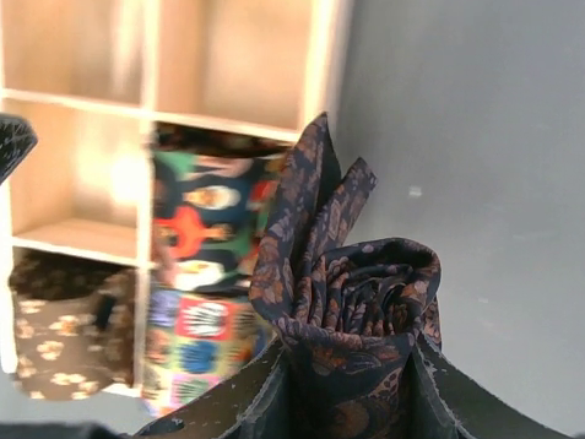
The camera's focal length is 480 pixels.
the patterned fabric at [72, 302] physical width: 5.6 cm
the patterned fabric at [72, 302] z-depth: 22.6 cm
